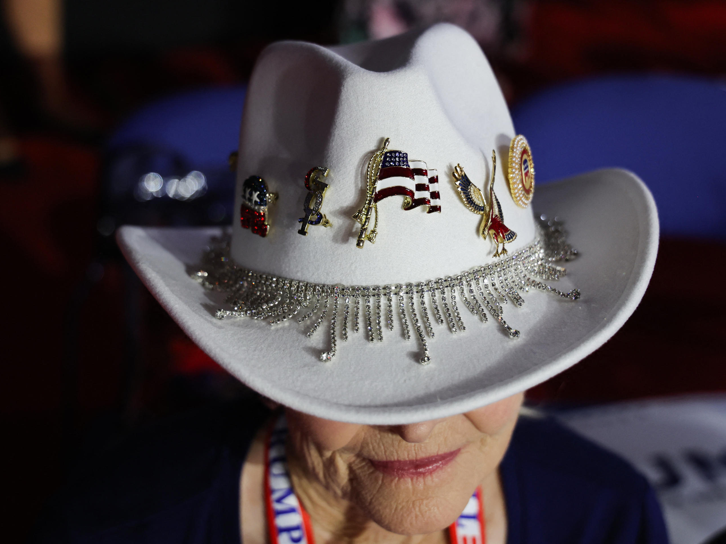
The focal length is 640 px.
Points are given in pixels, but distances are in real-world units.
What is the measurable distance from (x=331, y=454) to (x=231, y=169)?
438mm

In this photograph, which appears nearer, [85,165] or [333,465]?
[333,465]

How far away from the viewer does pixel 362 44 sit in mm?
959

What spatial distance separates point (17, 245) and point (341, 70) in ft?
10.5

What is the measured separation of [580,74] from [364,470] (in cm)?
468

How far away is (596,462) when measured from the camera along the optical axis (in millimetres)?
1167

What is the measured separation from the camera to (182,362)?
2.11 metres

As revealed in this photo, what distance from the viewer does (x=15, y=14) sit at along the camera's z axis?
3.80 meters

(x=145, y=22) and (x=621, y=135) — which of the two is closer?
(x=621, y=135)

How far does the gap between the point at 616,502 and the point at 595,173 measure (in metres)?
0.57

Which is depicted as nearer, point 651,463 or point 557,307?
point 557,307

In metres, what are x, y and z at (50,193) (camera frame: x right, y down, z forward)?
(-1.84, -0.46, 3.73)

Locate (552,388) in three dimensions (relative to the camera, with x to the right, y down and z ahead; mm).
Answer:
(316, 195, 1065)

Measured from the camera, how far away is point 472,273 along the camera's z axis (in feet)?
2.51

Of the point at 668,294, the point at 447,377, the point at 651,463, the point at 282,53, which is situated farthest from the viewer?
the point at 668,294

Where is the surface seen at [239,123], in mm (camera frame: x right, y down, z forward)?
(-392, -470, 2017)

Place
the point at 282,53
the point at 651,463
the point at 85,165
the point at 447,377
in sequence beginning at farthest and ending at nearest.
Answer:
the point at 85,165 > the point at 651,463 > the point at 282,53 > the point at 447,377

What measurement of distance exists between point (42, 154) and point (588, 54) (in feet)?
13.5

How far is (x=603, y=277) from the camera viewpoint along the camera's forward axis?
84 centimetres

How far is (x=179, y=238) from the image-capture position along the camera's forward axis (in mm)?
1045

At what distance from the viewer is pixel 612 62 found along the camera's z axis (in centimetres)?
503

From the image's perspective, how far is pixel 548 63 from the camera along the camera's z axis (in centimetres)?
495

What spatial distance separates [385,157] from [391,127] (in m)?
0.04
